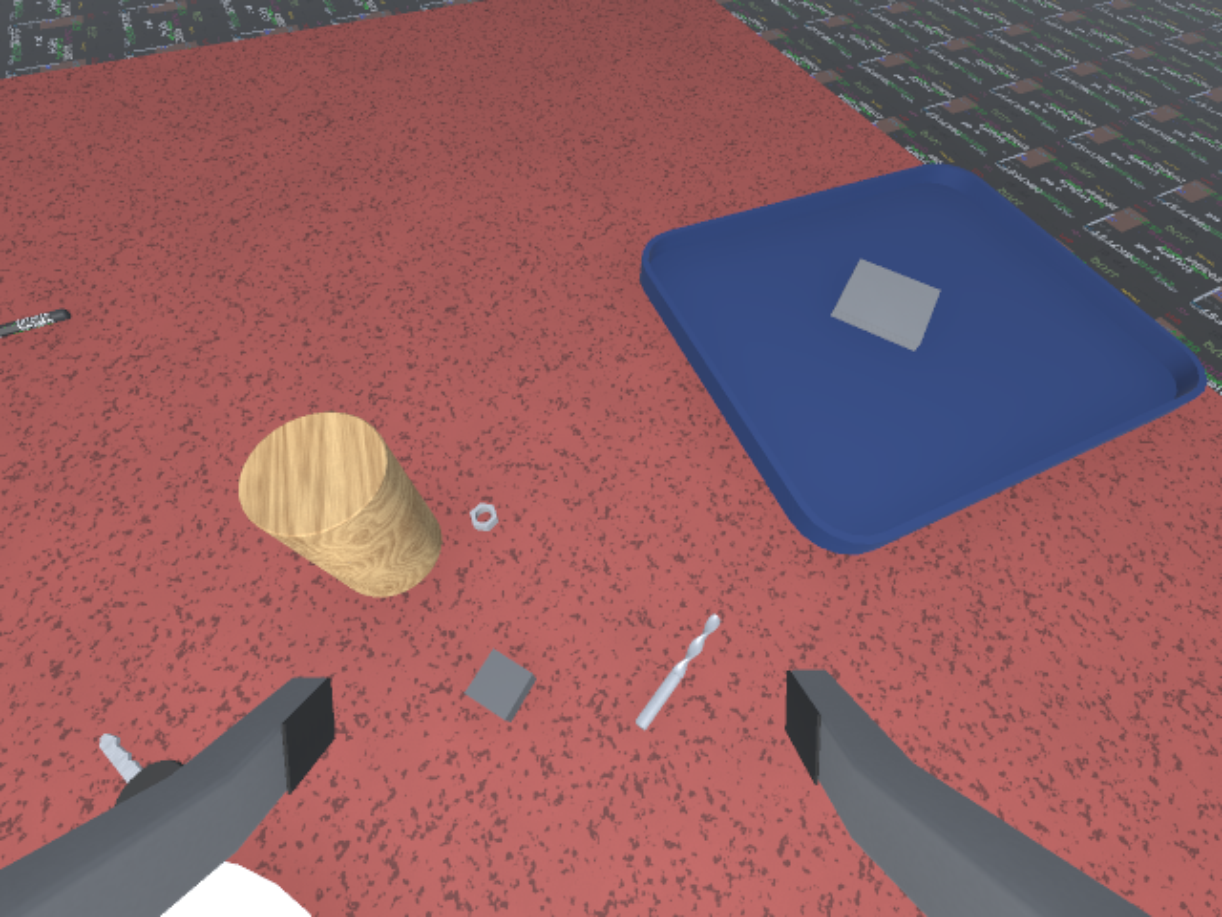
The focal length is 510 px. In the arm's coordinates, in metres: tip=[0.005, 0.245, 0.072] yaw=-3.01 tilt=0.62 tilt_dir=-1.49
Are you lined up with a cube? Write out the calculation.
Cube: at (501, 686)
Where the gripper would land if lowered vertically: (574, 724)
Gap right in the image ≈ -0.031 m
Gap up in the image ≈ 0.014 m
Image right, in the arm's axes = (cos(yaw), sin(yaw)) = (cos(-3.01), sin(-3.01)) = (-0.991, -0.131)
Image up, in the arm's axes = (-sin(yaw), cos(yaw)) = (0.131, -0.991)
Move = gap right × image right + gap up × image up = -0.031 × (-0.991, -0.131) + 0.014 × (0.131, -0.991) = (0.033, -0.010) m
Goal = tip + move = (0.005, 0.245) + (0.033, -0.010) = (0.038, 0.235) m
Distance to move = √(0.033² + (-0.010)²) = 0.034 m
Lined up (within 0.02 m)? 0.034 ≥ 0.02, so no
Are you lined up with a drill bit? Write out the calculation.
Drill bit: at (674, 675)
Where the gripper would land if lowered vertically: (574, 724)
Gap right in the image ≈ 0.047 m
Gap up in the image ≈ 0.020 m
Image right, in the arm's axes = (cos(yaw), sin(yaw)) = (cos(-3.01), sin(-3.01)) = (-0.991, -0.131)
Image up, in the arm's axes = (-sin(yaw), cos(yaw)) = (0.131, -0.991)
Move = gap right × image right + gap up × image up = 0.047 × (-0.991, -0.131) + 0.020 × (0.131, -0.991) = (-0.044, -0.026) m
Goal = tip + move = (0.005, 0.245) + (-0.044, -0.026) = (-0.039, 0.219) m
Distance to move = √((-0.044)² + (-0.026)²) = 0.051 m
Lined up (within 0.02 m)? 0.051 ≥ 0.02, so no
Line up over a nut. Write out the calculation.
Nut: at (480, 511)
Where the gripper would land if lowered vertically: (574, 724)
Gap right in the image ≈ -0.053 m
Gap up in the image ≈ 0.104 m
Image right, in the arm's axes = (cos(yaw), sin(yaw)) = (cos(-3.01), sin(-3.01)) = (-0.991, -0.131)
Image up, in the arm's axes = (-sin(yaw), cos(yaw)) = (0.131, -0.991)
Move = gap right × image right + gap up × image up = -0.053 × (-0.991, -0.131) + 0.104 × (0.131, -0.991) = (0.066, -0.096) m
Goal = tip + move = (0.005, 0.245) + (0.066, -0.096) = (0.071, 0.149) m
Distance to move = √(0.066² + (-0.096)²) = 0.116 m
Already lined up (within 0.02 m)? 0.116 ≥ 0.02, so no
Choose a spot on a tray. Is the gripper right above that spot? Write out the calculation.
Tray: at (884, 404)
Where the gripper would land if lowered vertically: (574, 724)
Gap right in the image ≈ 0.193 m
Gap up in the image ≈ 0.178 m
Image right, in the arm's axes = (cos(yaw), sin(yaw)) = (cos(-3.01), sin(-3.01)) = (-0.991, -0.131)
Image up, in the arm's axes = (-sin(yaw), cos(yaw)) = (0.131, -0.991)
Move = gap right × image right + gap up × image up = 0.193 × (-0.991, -0.131) + 0.178 × (0.131, -0.991) = (-0.168, -0.202) m
Goal = tip + move = (0.005, 0.245) + (-0.168, -0.202) = (-0.163, 0.043) m
Distance to move = √((-0.168)² + (-0.202)²) = 0.263 m
Lined up (within 0.02 m)? 0.263 ≥ 0.02, so no
